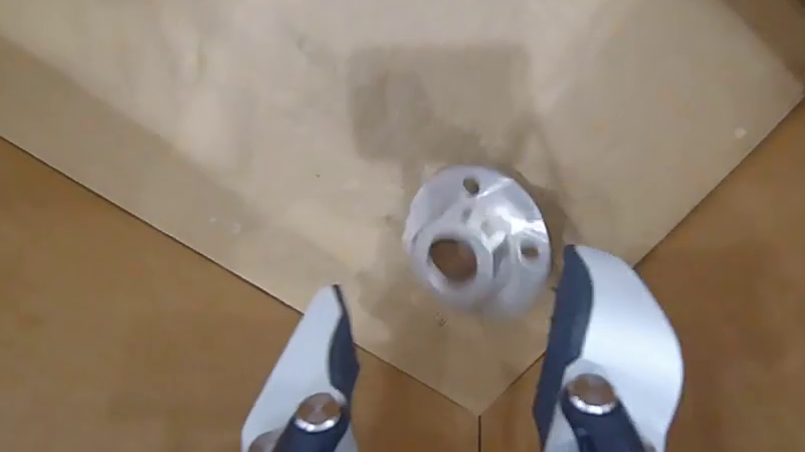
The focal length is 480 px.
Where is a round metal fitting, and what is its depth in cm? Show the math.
Position in the image: (474, 238)
Opposite edges: (406, 223), (550, 255)
Apparent size = √((550 - 406)² + (255 - 223)²) = 148 px
True size ≈ 5.9 cm
Distance from the camera = focal length · true size / apparent size = 480 · 5.9 / 148 = 19.1 cm
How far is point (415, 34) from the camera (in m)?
0.17
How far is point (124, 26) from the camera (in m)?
0.17
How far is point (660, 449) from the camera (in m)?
0.09
